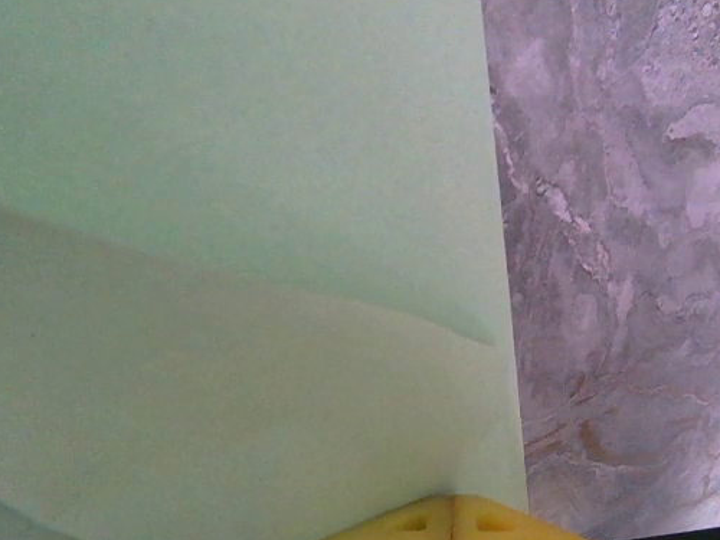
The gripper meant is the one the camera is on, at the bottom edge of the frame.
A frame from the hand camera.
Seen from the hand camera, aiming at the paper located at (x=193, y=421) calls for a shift up.
